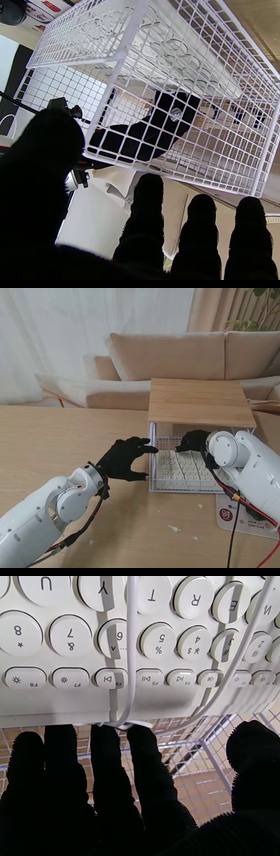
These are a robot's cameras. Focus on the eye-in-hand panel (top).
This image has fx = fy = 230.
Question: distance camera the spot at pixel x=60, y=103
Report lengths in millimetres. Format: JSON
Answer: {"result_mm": 331}

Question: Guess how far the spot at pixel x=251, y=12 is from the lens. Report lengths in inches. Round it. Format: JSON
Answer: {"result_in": 7}

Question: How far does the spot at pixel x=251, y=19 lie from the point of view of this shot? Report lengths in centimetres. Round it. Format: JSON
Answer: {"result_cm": 19}

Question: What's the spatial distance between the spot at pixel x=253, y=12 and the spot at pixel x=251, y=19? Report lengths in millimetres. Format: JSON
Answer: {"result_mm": 9}

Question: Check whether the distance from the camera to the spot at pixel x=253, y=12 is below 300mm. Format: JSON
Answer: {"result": true}

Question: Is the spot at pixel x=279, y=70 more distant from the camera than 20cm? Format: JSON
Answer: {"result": true}

